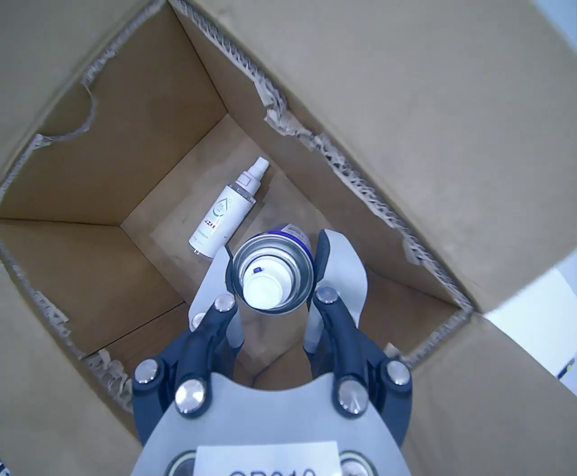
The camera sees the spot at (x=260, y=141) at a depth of 25.5 cm.
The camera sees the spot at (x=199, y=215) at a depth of 29.2 cm.
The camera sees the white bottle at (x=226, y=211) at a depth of 25.9 cm.
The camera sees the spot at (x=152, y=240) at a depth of 29.9 cm.
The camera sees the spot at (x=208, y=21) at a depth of 13.4 cm.
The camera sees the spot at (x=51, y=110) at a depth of 15.2 cm.
